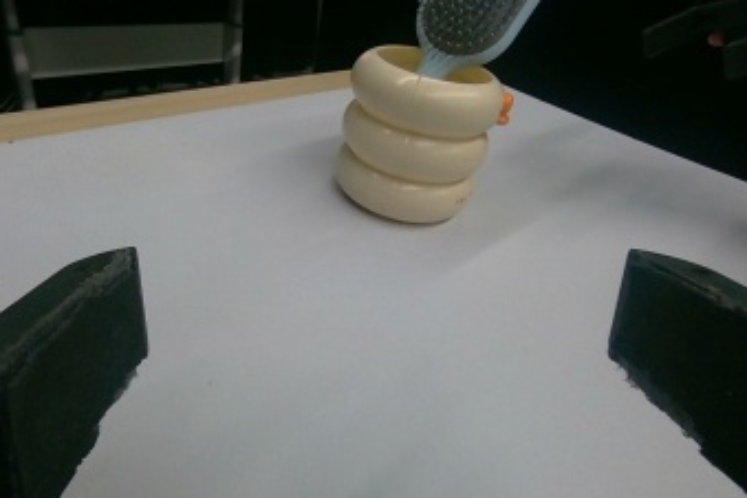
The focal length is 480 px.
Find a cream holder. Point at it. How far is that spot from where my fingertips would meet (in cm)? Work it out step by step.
Where the fingertips would meet: at (375, 265), depth ≈ 11.4 cm
Cream holder: at (421, 117), depth ≈ 28.7 cm
Ahead = object depth - fingertip depth = 28.7 - 11.4 = 17.3 cm
Right of the fingertips ≈ 4.2 cm
Down from the fingertips ≈ -7.7 cm
Distance = sqrt(ahead^2 + right^2 + down^2) = sqrt(17.3^2 + 4.2^2 + (-7.7)^2) = 19.4 cm
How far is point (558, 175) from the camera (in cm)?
45.7
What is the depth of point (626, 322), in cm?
8.1
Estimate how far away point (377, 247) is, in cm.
31.1
